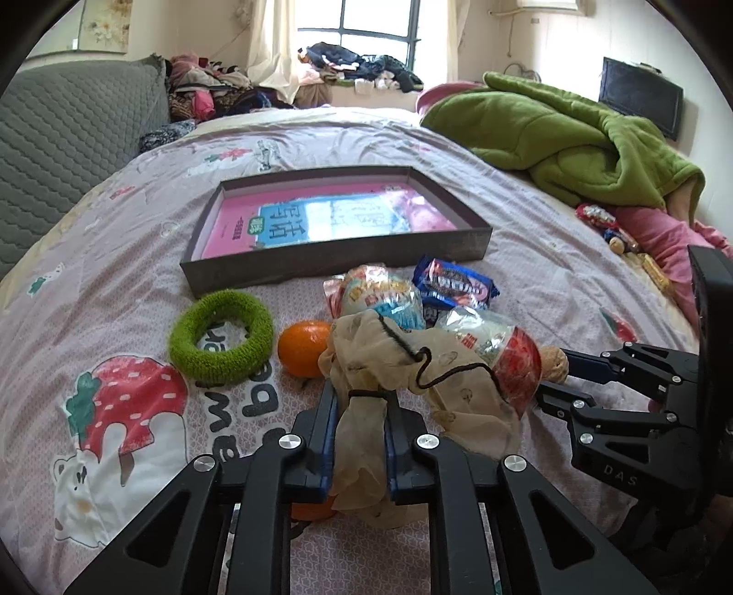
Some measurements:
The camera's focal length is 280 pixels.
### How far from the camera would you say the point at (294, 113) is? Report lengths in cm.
Approx. 115.3 cm

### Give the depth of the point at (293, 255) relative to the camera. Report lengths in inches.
Approx. 8.7 in

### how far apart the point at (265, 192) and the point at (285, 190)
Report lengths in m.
Approx. 0.031 m

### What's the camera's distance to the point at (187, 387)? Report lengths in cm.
Approx. 15.0 cm

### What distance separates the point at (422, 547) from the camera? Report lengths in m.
Approx. 0.096 m

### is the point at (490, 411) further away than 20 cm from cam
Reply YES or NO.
NO

